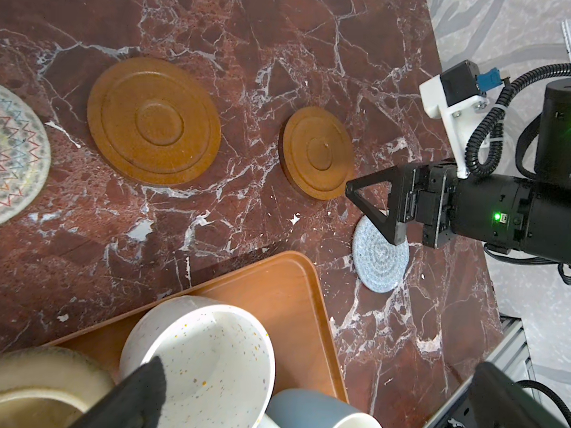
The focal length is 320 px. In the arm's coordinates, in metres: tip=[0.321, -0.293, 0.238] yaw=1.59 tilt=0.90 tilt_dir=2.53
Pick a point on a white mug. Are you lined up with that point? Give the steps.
White mug: pixel (209, 341)
Where the gripper would land if lowered vertically: (187, 328)
Error right in the image: about 0.045 m
Error up in the image: about -0.024 m
Image right, in the arm's axes = (cos(yaw), sin(yaw)) = (cos(1.59), sin(1.59)) = (-0.019, 1.000)
Image up, in the arm's axes = (-sin(yaw), cos(yaw)) = (-1.000, -0.019)
Move = error right * image right + error up * image up = 0.045 * (-0.019, 1.000) + (-0.024) * (-1.000, -0.019) = (0.023, 0.045) m
New position = tip + move = (0.321, -0.293) + (0.023, 0.045) = (0.344, -0.248) m
Length of the move = sqrt(0.023^2 + 0.045^2) = 0.051 m
Lined up (within 0.02 m)? 0.051 >= 0.02, so no
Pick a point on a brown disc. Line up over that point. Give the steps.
Brown disc: pixel (153, 114)
Where the gripper would land if lowered vertically: (187, 328)
Error right in the image: about -0.020 m
Error up in the image: about 0.162 m
Image right, in the arm's axes = (cos(yaw), sin(yaw)) = (cos(1.59), sin(1.59)) = (-0.019, 1.000)
Image up, in the arm's axes = (-sin(yaw), cos(yaw)) = (-1.000, -0.019)
Move = error right * image right + error up * image up = -0.020 * (-0.019, 1.000) + 0.162 * (-1.000, -0.019) = (-0.162, -0.023) m
New position = tip + move = (0.321, -0.293) + (-0.162, -0.023) = (0.159, -0.316) m
Length of the move = sqrt((-0.162)^2 + (-0.023)^2) = 0.164 m
Lined up already (within 0.02 m)? 0.164 >= 0.02, so no
